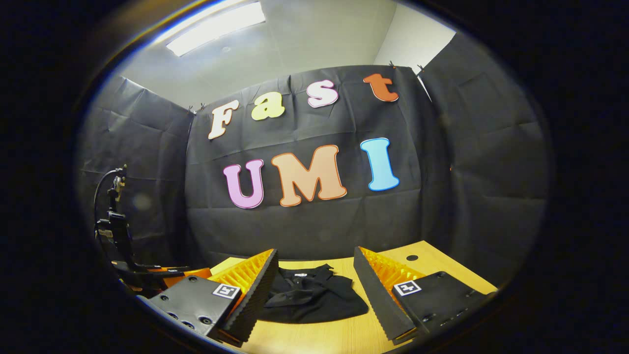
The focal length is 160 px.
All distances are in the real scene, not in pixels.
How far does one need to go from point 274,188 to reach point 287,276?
1.684 feet

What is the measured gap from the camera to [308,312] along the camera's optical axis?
0.35m

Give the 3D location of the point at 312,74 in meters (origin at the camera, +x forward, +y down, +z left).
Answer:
(0.855, -0.929, -0.013)

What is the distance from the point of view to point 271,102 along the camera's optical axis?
2.852 feet

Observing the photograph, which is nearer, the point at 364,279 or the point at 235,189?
the point at 364,279

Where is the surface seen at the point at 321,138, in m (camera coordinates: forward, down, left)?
(0.844, -0.333, -0.059)

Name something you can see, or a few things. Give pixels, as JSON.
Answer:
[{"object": "ceiling light panel", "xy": [216, 28]}]

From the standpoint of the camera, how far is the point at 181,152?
0.90 meters

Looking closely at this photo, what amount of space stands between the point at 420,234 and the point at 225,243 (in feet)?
4.03

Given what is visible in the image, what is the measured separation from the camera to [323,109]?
2.779 feet

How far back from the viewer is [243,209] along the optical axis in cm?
89.1

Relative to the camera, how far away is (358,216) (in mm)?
820

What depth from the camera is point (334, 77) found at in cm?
84.3

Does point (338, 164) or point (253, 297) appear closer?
point (253, 297)

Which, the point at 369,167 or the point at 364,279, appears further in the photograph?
the point at 369,167

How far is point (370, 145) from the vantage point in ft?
2.71

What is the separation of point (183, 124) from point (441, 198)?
190.6 cm

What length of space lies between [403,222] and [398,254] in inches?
8.56
